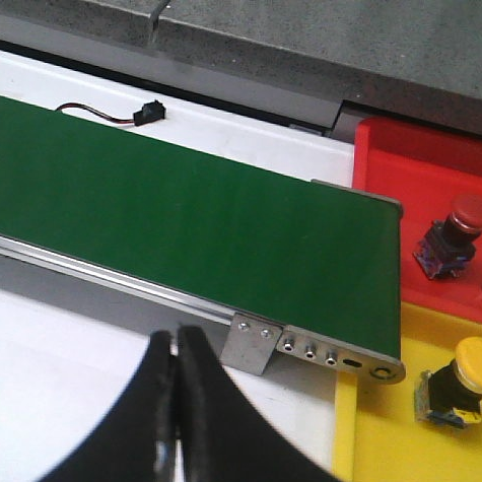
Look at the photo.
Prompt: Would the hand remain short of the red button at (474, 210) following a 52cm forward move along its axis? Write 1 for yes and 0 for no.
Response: 0

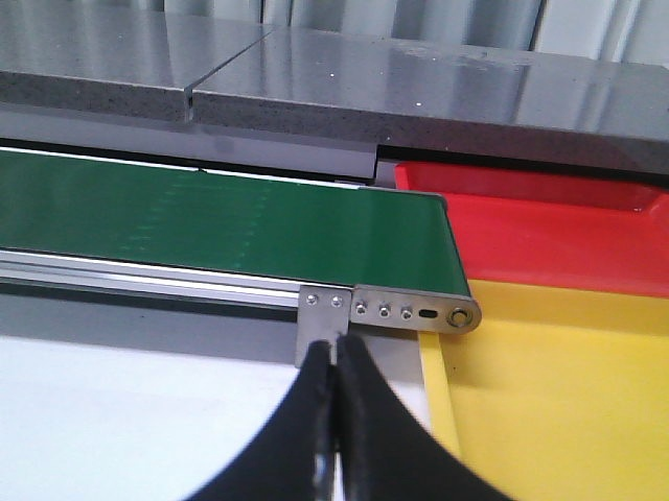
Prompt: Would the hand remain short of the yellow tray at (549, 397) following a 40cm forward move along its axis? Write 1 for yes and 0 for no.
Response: 0

